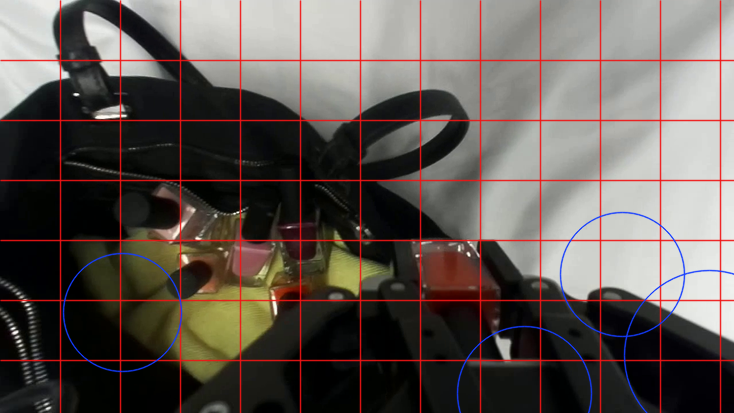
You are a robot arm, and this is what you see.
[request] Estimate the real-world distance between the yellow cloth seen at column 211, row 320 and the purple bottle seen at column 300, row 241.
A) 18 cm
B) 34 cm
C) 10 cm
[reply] C
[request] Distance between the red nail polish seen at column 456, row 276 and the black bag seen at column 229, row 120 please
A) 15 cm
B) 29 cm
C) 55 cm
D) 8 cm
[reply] A
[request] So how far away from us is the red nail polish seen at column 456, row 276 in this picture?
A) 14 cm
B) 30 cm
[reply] A
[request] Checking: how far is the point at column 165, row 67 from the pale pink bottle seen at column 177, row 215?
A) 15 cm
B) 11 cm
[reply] B
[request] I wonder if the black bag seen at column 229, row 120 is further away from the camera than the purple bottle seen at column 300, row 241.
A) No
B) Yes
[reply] A
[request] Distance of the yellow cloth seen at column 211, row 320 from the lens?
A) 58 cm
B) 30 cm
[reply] B
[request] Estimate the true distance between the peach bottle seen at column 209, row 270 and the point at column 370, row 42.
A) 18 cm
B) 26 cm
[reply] A
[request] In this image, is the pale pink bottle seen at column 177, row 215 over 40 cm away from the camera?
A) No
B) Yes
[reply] A
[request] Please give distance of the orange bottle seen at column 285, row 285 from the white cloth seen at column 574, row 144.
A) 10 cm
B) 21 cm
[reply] B
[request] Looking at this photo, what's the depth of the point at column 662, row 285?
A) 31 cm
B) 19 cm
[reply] A
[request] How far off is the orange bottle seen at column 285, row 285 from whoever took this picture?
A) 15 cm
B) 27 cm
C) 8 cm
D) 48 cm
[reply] B
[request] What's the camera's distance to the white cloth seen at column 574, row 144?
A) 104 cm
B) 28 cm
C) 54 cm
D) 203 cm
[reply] B
